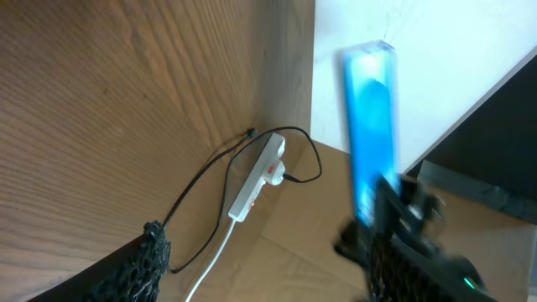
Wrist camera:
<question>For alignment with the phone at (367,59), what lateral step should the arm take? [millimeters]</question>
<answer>81 millimeters right.</answer>
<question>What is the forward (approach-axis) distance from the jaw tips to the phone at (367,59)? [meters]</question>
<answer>~0.163 meters.</answer>
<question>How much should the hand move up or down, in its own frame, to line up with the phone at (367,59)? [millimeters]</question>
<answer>42 millimeters up.</answer>
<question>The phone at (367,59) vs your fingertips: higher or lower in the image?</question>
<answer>Higher.</answer>
